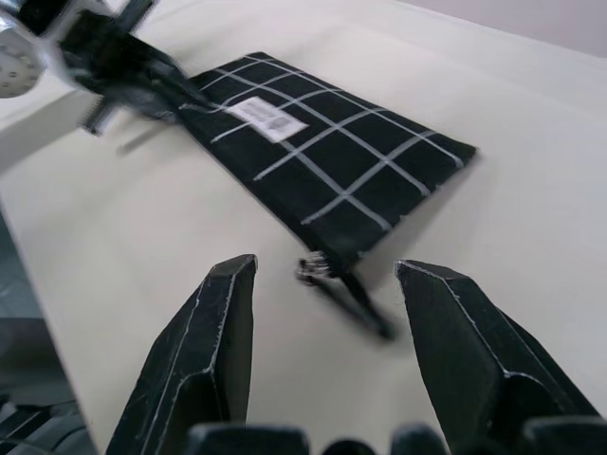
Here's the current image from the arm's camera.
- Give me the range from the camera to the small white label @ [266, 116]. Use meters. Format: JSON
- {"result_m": 0.253}
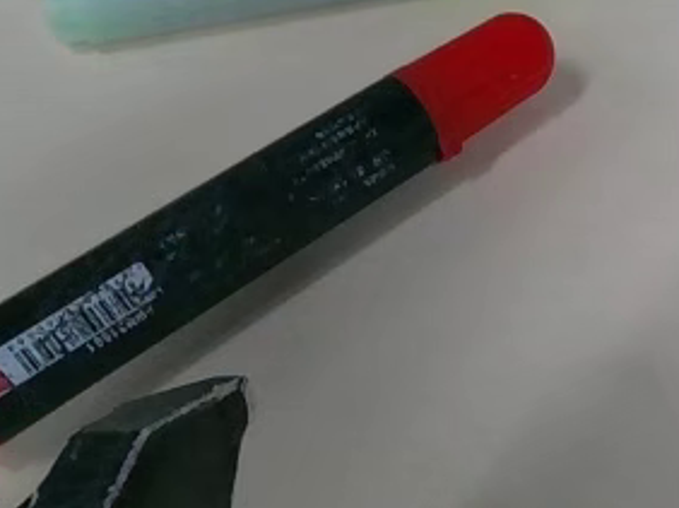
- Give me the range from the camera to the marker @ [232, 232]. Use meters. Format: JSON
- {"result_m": 0.166}
